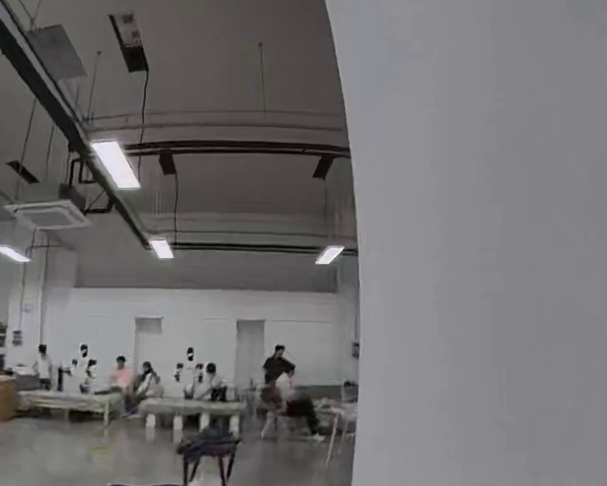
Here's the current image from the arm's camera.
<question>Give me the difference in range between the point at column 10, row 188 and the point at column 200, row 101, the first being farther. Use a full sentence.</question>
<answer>The extra depth of the point at column 10, row 188 over the point at column 200, row 101 is 5.0 ft.</answer>
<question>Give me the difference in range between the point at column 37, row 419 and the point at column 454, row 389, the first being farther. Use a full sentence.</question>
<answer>The extra depth of the point at column 37, row 419 over the point at column 454, row 389 is 17.3 ft.</answer>
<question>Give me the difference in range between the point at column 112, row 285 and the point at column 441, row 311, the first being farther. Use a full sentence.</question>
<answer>The extra depth of the point at column 112, row 285 over the point at column 441, row 311 is 23.8 ft.</answer>
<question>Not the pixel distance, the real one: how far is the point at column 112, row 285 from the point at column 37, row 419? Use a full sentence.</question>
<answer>A string stretched from the point at column 112, row 285 to the point at column 37, row 419 would measure 10.9 ft.</answer>
